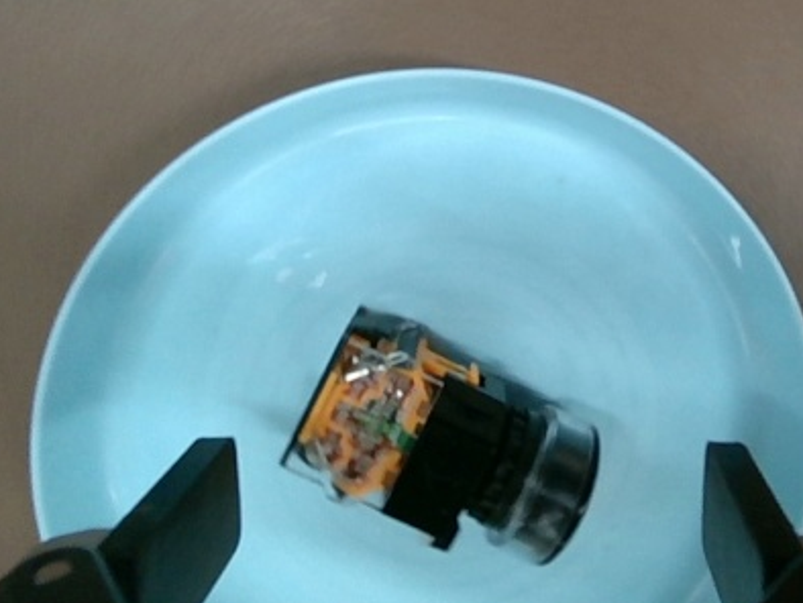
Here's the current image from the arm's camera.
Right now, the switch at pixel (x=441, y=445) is 14 mm from the gripper tips.
